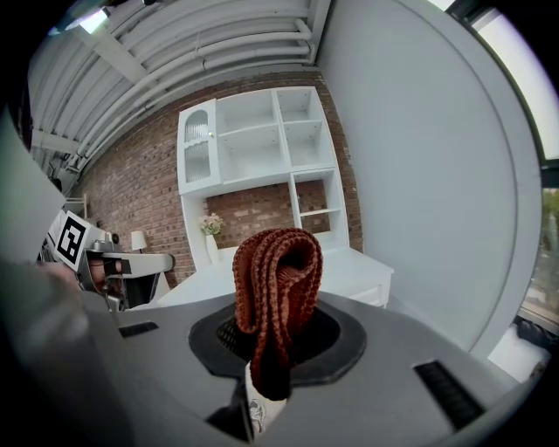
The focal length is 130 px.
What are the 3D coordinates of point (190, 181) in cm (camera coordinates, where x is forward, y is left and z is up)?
(72.9, 57.2, 25.9)

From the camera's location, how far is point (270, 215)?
1.08m

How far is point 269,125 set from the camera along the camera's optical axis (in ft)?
2.39

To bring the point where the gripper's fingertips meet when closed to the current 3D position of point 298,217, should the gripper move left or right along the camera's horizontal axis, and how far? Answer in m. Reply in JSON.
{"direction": "right", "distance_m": 0.111}

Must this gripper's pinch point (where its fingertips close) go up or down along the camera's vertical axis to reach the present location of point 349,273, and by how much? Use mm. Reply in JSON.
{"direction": "down", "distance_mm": 170}

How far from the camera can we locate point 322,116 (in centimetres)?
73.6

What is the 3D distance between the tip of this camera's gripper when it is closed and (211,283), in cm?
67.0

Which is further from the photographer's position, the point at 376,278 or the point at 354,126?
the point at 354,126

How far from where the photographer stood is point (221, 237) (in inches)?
42.74

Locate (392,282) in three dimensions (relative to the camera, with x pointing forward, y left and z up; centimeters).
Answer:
(75.5, -83.1, -45.2)

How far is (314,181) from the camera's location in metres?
1.07

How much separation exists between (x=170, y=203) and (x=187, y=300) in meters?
1.03

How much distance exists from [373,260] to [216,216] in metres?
1.06

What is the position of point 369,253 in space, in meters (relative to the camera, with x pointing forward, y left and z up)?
(1.039, -0.802, -0.288)

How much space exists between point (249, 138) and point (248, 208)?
0.54m

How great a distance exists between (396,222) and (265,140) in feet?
3.56

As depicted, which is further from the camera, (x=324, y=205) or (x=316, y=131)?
(x=324, y=205)

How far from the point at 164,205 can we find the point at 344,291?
5.147 feet

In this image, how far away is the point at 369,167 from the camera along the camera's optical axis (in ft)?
2.82

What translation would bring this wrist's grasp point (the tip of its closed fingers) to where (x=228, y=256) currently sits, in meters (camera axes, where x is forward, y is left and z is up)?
(0.895, 0.412, -0.225)

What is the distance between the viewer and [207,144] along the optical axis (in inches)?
28.06

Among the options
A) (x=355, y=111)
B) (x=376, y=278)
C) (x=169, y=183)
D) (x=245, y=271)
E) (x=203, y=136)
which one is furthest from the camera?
(x=169, y=183)

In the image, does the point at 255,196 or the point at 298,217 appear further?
the point at 255,196

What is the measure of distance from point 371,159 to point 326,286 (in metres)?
0.94

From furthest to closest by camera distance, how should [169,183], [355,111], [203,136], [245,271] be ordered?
[169,183]
[355,111]
[203,136]
[245,271]

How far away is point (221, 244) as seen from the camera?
109.0cm

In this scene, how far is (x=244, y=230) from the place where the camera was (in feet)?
3.57
